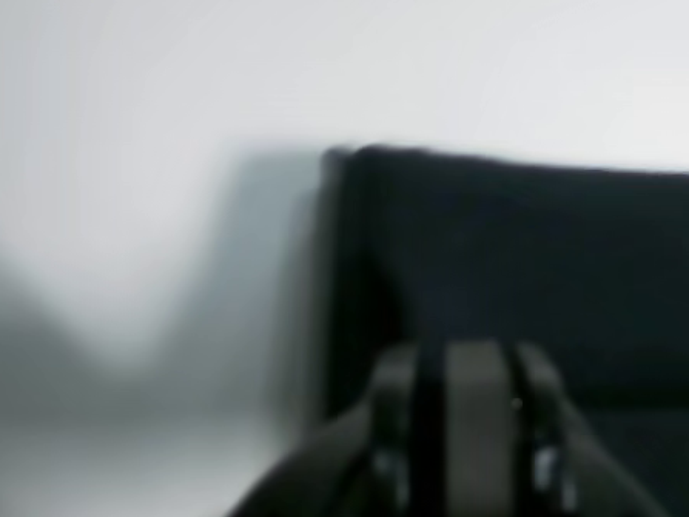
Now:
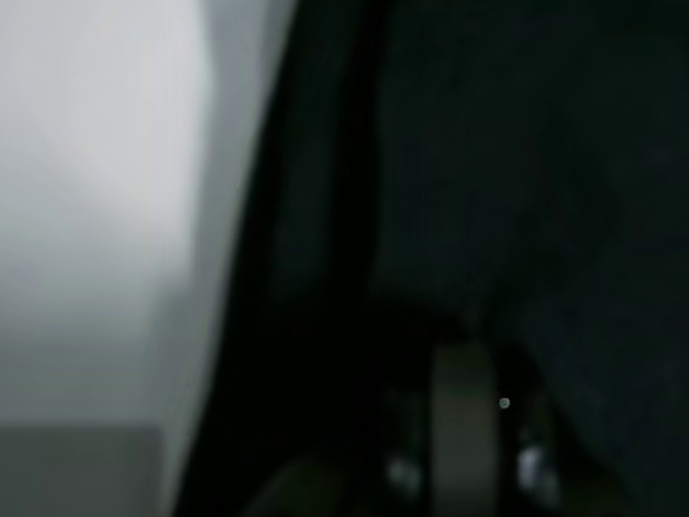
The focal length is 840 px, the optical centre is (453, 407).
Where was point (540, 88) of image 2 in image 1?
[484, 223]
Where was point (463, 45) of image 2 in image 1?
[441, 208]
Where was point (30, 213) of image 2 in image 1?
[216, 330]
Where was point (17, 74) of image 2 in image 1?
[201, 257]
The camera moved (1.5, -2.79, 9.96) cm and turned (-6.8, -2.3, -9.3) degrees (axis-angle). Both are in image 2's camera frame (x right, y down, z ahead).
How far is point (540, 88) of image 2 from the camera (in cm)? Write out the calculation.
Same point in image 1: (484, 223)
Lens distortion: small
Corrected for the turn = (484, 223) rotated by (6.8, 2.3, 9.3) degrees = (558, 126)
Shift in y = 126 - 88 = 38 px
Pixels from centre = 126 - 407 = -281 px
Depth = (focal length · move down - pixels from centre · move ahead) / shift = (840 · (-2.79) - (-281) · 9.96) / 38 = (-2343.6 - (-2798.76)) / 38 = 455.16 / 38 = 12.0 cm
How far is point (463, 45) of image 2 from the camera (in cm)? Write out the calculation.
Same point in image 1: (441, 208)
Lens distortion: small
Corrected for the turn = (441, 208) rotated by (6.8, 2.3, 9.3) degrees = (517, 103)
Shift in y = 103 - 45 = 58 px
Pixels from centre = 103 - 407 = -304 px
Depth = (focal length · move down - pixels from centre · move ahead) / shift = (840 · (-2.79) - (-304) · 9.96) / 58 = (-2343.6 - (-3027.84)) / 58 = 684.24 / 58 = 11.8 cm
